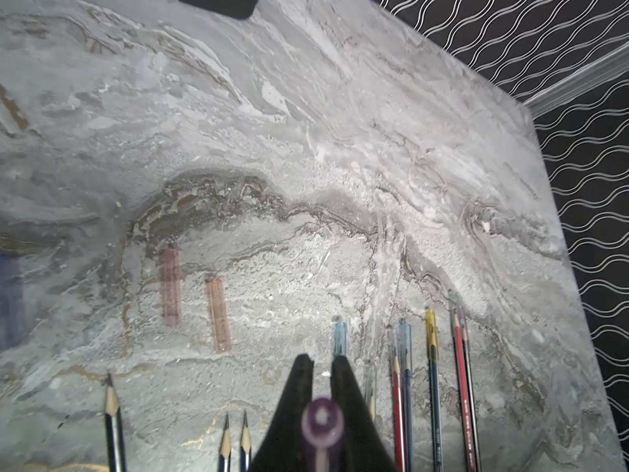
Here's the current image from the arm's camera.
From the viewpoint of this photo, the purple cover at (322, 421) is 6.6 centimeters away.
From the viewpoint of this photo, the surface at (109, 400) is 15.7 centimeters away.
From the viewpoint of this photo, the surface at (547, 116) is 61.2 centimeters away.
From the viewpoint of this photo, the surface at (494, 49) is 49.7 centimeters away.
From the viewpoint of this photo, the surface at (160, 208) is 18.9 centimeters away.
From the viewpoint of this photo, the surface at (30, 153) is 16.2 centimeters away.
